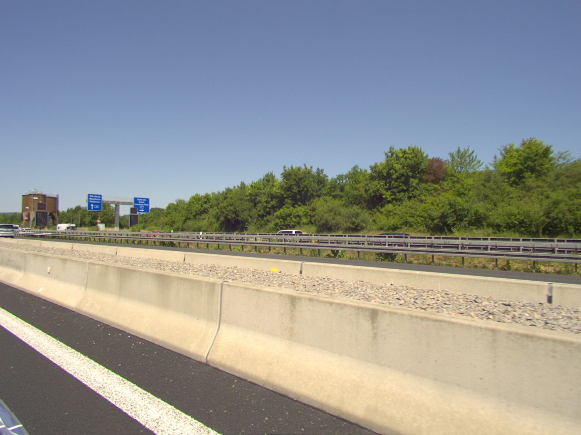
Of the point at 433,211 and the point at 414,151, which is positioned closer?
the point at 433,211

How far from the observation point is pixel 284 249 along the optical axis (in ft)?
86.0

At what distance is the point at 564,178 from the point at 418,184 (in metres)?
15.5

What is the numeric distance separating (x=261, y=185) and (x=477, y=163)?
40726mm

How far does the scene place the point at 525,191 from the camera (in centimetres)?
3875

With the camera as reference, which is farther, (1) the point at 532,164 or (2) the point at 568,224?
(1) the point at 532,164

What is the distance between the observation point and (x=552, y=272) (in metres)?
15.5

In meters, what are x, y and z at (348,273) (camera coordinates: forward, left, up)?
(12.94, -2.03, -1.94)

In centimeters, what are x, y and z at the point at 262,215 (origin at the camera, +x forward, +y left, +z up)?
(6604, 516, 27)

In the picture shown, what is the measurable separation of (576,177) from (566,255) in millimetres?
29161

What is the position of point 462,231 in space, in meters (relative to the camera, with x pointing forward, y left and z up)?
(39.51, -18.30, -1.47)

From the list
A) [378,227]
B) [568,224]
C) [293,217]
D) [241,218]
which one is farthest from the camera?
[241,218]

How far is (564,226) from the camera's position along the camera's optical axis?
33.3 m

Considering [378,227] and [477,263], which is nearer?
[477,263]

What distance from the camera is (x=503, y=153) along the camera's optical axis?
46.1 meters

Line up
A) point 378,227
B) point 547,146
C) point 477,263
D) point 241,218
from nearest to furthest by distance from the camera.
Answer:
point 477,263
point 547,146
point 378,227
point 241,218

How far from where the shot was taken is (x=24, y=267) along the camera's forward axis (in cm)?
825

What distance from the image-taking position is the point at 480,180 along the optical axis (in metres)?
44.4

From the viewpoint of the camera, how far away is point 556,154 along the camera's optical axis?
40.8 metres

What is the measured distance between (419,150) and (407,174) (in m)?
5.88

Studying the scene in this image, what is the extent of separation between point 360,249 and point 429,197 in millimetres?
28894

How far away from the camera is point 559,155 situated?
39.7 metres

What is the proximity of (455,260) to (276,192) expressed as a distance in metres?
45.4
